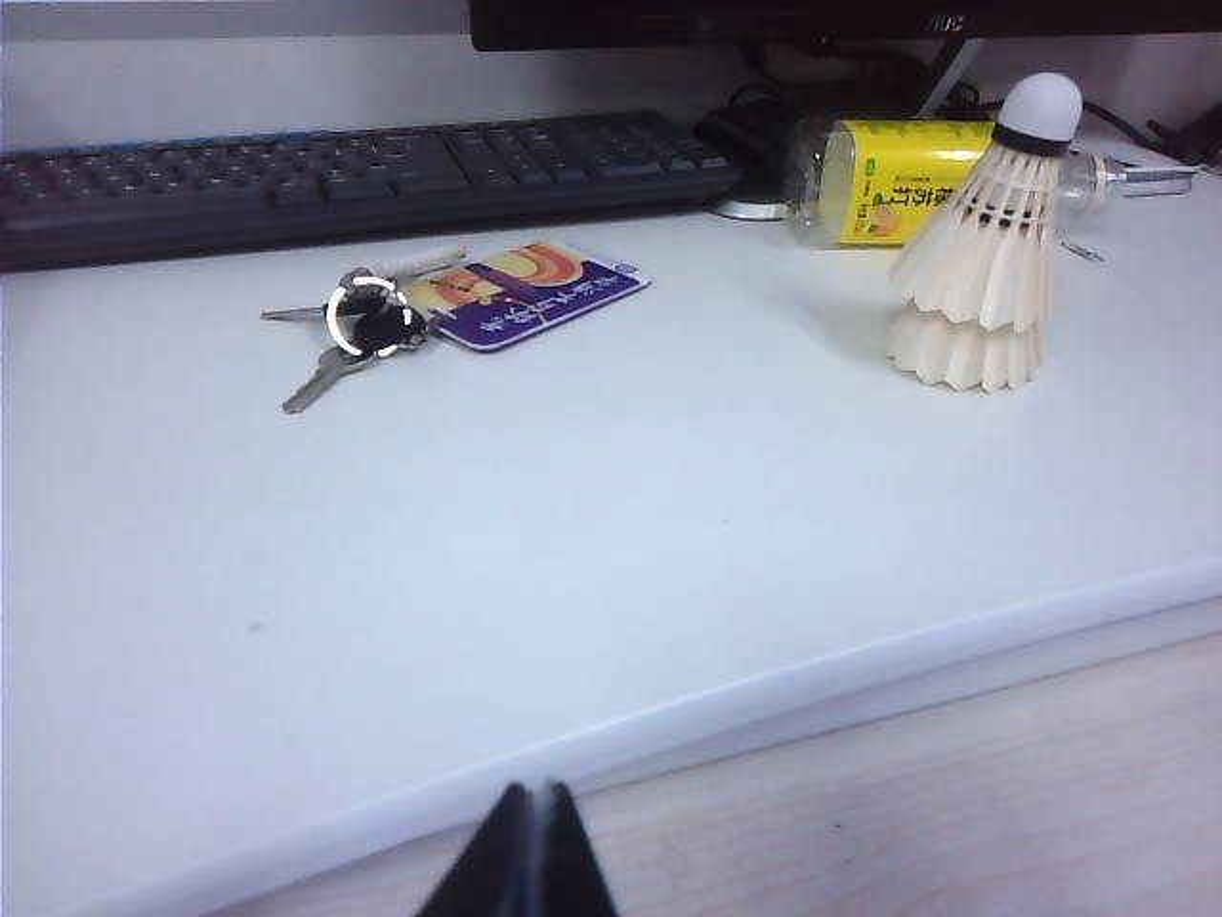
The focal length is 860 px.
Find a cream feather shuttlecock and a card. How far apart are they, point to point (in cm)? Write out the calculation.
Cream feather shuttlecock: at (969, 276), depth ≈ 32.9 cm
Card: at (516, 295), depth ≈ 39.4 cm
Gap in the image plane ≈ 18.0 cm
Depth gap = 39.4 − 32.9 = 6.5 cm
Total distance = √(gap in the image plane² + depth gap²) = √(18.0² + 6.5²) = 19.1 cm
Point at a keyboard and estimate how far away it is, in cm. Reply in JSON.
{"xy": [86, 205], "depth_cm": 40.3}
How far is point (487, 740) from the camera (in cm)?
20.7
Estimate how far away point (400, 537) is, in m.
0.264
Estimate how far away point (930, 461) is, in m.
0.307
